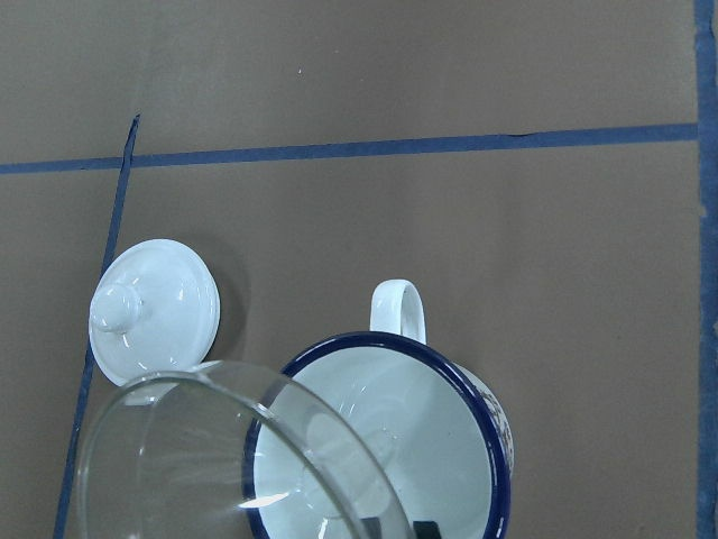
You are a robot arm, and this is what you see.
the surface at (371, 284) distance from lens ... 32.6 centimetres
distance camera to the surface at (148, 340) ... 35.2 centimetres
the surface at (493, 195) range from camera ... 30.9 centimetres
